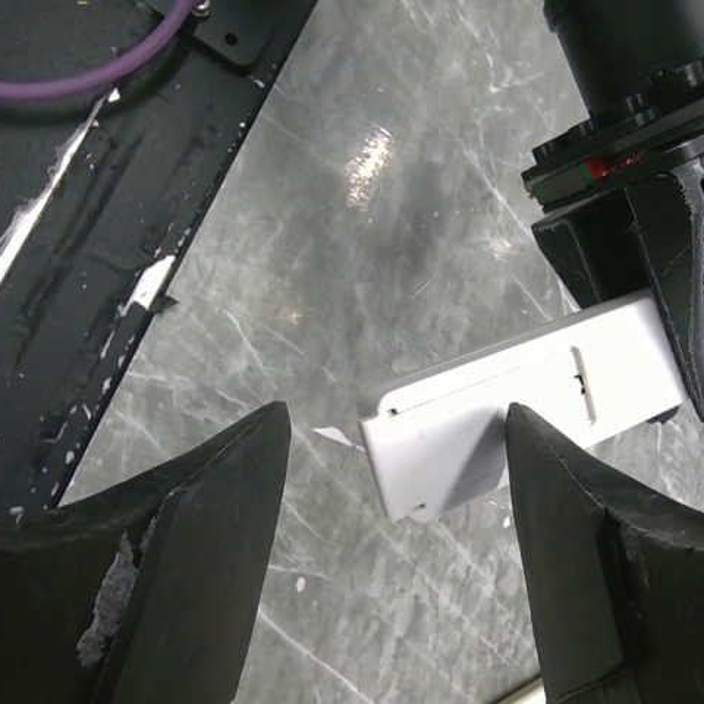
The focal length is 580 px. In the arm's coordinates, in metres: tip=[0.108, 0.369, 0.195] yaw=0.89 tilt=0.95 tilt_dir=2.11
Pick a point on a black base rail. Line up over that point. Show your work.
Black base rail: pixel (96, 250)
Where the gripper would land: (393, 420)
Offset right in the picture ≈ -0.079 m
Offset up in the picture ≈ 0.064 m
Picture right, in the arm's axes = (cos(yaw), sin(yaw)) = (cos(0.89), sin(0.89)) = (0.629, 0.777)
Picture up, in the arm's axes = (-sin(yaw), cos(yaw)) = (-0.777, 0.629)
Move = offset right × picture right + offset up × picture up = -0.079 × (0.629, 0.777) + 0.064 × (-0.777, 0.629) = (-0.099, -0.021) m
New position = tip + move = (0.108, 0.369) + (-0.099, -0.021) = (0.009, 0.348) m
Length of the move = √((-0.099)² + (-0.021)²) = 0.101 m
Lined up to begin with (within 0.02 m)? 0.101 ≥ 0.02, so no
